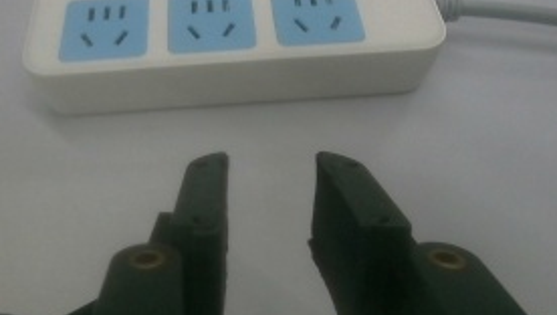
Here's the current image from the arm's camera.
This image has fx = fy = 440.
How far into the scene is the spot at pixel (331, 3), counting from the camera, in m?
~0.183 m
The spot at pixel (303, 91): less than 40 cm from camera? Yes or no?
yes
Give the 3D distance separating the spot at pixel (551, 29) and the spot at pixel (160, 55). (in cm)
~18.8 cm
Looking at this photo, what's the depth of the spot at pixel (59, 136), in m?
~0.177 m
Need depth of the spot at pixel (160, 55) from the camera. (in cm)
~16.4 cm
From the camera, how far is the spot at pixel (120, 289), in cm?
~6.1 cm
